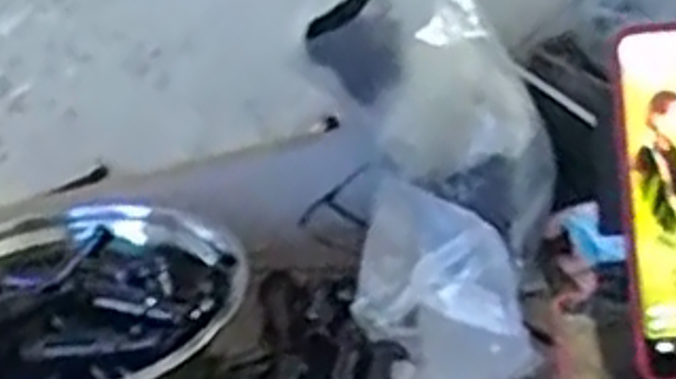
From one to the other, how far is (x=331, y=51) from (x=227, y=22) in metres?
0.142

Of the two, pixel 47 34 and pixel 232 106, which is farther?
pixel 232 106

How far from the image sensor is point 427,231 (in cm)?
72.9

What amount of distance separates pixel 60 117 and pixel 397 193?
0.232 meters

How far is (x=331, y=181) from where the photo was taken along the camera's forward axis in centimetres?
86.6

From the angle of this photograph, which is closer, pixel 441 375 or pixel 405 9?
pixel 441 375

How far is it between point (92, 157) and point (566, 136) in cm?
31.4

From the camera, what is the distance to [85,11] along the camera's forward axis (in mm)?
784

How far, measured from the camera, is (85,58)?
79.6cm

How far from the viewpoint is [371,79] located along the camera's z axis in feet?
2.305

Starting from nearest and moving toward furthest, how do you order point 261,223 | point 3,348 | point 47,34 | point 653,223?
point 653,223 → point 3,348 → point 47,34 → point 261,223

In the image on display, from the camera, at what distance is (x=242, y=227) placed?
857 millimetres

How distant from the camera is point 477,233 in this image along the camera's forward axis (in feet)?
2.286

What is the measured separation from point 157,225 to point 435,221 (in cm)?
16.6

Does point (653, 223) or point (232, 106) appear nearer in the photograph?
point (653, 223)

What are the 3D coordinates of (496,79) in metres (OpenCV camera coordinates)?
(0.098, -0.068, 0.743)

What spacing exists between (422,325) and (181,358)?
13.3cm

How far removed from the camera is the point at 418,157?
726 millimetres

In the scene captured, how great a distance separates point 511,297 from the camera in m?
0.672

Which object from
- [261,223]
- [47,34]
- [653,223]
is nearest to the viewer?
[653,223]

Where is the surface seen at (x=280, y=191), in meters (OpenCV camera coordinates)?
(-0.041, 0.001, 0.885)

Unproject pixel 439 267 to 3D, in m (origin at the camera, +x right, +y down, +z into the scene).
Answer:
(0.058, 0.045, 0.693)

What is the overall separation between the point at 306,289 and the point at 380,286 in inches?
2.65
